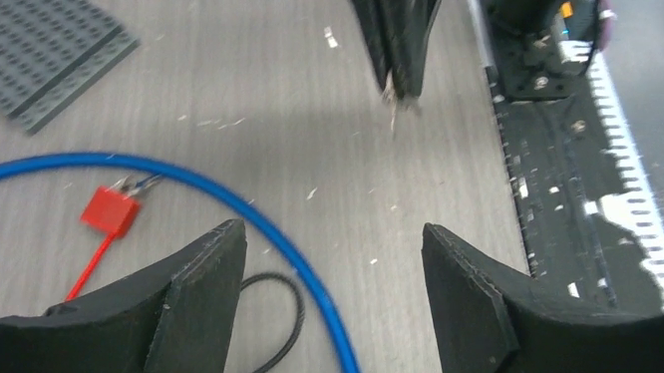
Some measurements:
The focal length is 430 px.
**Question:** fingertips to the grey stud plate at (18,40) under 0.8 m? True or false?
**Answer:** True

